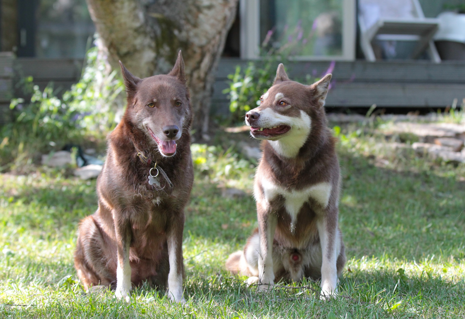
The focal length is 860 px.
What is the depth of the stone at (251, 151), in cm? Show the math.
Opposite edges: (237, 145), (261, 155)
Actual size ≈ 43.6 cm
Apparent size = √((261 - 237)² + (155 - 145)²) = 26 px
Distance = focal length · actual size / apparent size = 860 · 43.6 / 26 = 1442.2 cm
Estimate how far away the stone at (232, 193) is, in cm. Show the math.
Opposite edges: (221, 195), (246, 193)
Actual size ≈ 37.1 cm
Apparent size = √((246 - 221)² + (195 - 193)²) = 25 px
Distance = focal length · actual size / apparent size = 860 · 37.1 / 25 = 1276.2 cm
